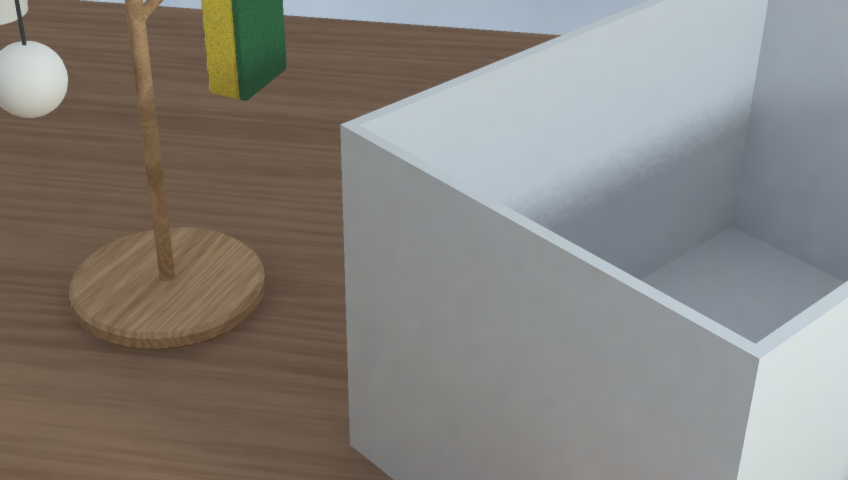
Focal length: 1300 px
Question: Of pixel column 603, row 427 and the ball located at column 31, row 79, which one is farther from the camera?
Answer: the ball located at column 31, row 79

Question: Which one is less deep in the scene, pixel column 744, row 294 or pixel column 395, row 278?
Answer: pixel column 395, row 278

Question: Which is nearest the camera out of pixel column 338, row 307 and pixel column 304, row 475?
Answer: pixel column 304, row 475

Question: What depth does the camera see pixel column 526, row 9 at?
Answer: about 338.1 centimeters

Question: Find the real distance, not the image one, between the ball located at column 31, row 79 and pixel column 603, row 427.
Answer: about 36.2 centimeters

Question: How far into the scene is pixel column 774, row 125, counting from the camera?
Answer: about 93.1 centimeters

